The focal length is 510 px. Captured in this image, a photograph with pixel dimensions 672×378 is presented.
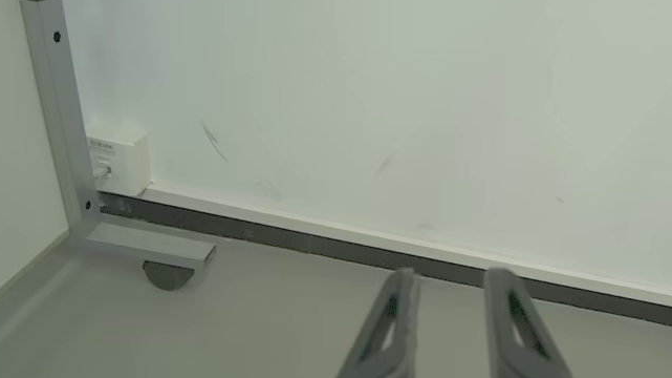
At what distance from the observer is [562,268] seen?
812 mm

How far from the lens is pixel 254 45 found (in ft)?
2.502

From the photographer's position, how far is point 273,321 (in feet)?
2.498

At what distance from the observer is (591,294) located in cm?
81.2

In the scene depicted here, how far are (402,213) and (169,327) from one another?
378 millimetres

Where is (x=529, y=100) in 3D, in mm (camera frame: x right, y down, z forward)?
(271, -127, 700)

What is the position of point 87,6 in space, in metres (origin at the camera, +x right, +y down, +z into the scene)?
(-0.333, -0.246, 0.795)

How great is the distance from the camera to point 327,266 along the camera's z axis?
0.880 meters

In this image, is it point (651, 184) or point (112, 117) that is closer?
point (651, 184)

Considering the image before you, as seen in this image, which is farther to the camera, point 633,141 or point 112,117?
point 112,117

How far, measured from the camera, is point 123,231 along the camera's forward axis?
795 mm

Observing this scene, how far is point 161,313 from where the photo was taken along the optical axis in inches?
30.09

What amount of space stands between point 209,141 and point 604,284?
2.238ft

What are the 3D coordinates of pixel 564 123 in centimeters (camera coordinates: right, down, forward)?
(32.5, -9.7, 70.1)

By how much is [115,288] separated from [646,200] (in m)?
0.809

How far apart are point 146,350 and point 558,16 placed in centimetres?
69.1

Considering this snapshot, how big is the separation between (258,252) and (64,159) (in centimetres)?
30.8

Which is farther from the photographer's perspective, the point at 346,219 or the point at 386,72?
the point at 346,219

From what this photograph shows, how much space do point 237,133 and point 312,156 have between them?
0.386 ft

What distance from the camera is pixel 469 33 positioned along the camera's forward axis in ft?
2.237

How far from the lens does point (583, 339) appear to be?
763mm
